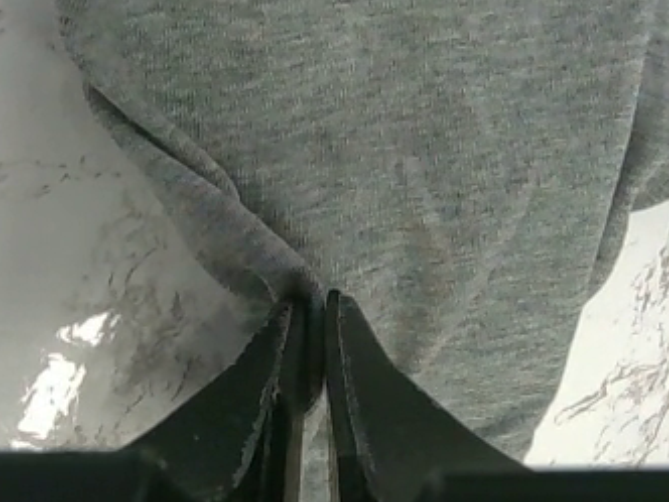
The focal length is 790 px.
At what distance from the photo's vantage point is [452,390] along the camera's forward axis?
0.186m

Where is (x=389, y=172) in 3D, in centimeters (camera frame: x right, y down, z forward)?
(1.2, -1.7, 16.5)

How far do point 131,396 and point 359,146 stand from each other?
0.230 ft

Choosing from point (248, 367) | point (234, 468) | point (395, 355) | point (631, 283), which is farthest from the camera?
point (631, 283)

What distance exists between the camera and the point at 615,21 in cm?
17.0

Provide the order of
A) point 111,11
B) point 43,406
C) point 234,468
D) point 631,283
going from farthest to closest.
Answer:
point 631,283, point 43,406, point 111,11, point 234,468

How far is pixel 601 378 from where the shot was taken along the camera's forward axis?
0.227m

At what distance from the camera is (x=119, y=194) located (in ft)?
0.484

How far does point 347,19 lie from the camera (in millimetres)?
153

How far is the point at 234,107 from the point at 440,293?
6.1cm

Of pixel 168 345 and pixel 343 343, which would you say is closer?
pixel 343 343

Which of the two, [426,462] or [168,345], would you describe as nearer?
[426,462]

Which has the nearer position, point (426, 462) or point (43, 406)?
point (426, 462)

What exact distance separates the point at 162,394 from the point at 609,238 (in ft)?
0.354

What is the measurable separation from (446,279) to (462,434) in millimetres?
89

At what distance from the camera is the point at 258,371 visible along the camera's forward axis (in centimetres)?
10.5

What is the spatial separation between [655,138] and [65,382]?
0.453 feet

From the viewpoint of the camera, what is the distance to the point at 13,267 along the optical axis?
0.144 metres

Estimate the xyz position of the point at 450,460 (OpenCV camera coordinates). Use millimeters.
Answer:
(11, 20, 78)

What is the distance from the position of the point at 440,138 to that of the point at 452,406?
6.4 centimetres

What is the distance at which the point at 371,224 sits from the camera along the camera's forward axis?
167mm

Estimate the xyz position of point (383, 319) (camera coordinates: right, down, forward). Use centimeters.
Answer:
(1.1, 1.5, 17.5)

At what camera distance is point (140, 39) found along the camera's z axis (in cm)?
13.7
